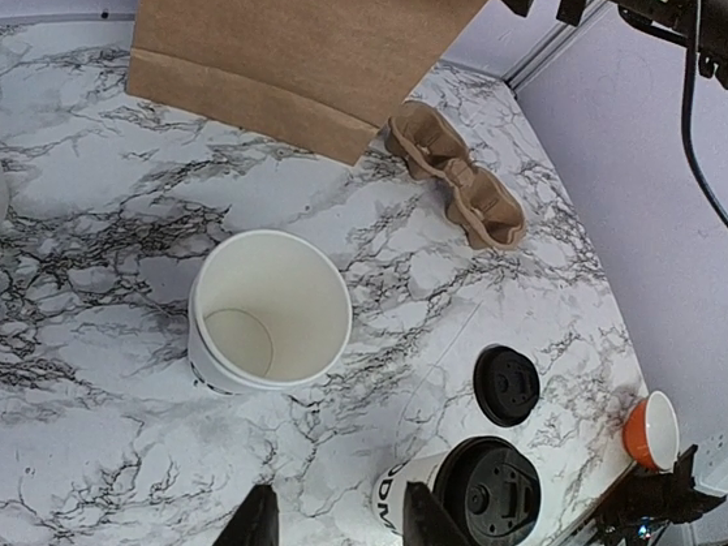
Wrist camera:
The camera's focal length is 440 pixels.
Prompt: Treating the picture as a map oriented with south at the top, which is further south: the lidless white cup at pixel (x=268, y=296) or the round black lid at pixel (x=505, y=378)?
Response: The lidless white cup

Prompt: Would a rightward sideways sweep of the gripper, in the camera's view, be the direction that could clip the round black lid?
Response: Yes

Prompt: To get the round black lid more centred, should the arm rotate the camera a bit right?
Response: Yes

